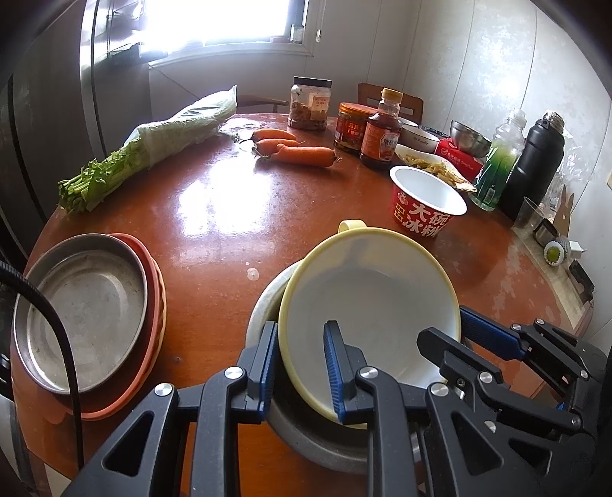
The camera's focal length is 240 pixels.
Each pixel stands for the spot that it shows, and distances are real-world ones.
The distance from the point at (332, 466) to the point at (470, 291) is 23 cm.
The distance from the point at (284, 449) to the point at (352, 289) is 11 cm.
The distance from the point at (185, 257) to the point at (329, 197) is 19 cm.
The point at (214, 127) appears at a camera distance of 39 cm.
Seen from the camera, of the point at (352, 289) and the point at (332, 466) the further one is the point at (352, 289).
